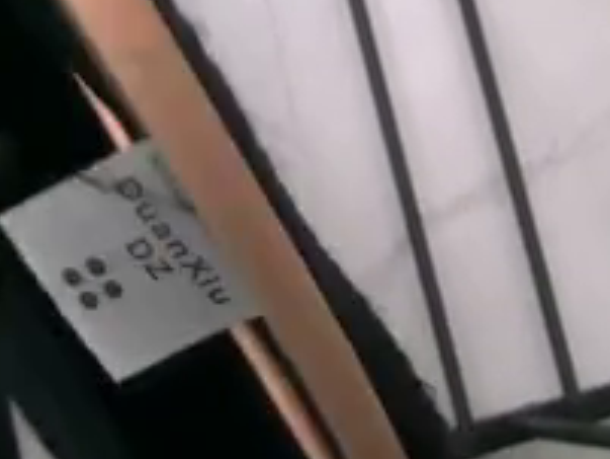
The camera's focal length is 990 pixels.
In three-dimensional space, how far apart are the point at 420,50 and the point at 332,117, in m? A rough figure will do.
~0.14 m

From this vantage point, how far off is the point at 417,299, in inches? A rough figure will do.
Somewhere near 46 in.

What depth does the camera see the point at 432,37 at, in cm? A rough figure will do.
The depth is 119 cm.

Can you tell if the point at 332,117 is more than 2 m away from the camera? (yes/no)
No

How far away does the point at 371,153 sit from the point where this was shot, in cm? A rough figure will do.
It's about 116 cm away.

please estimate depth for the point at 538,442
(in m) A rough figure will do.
That's 1.15 m.

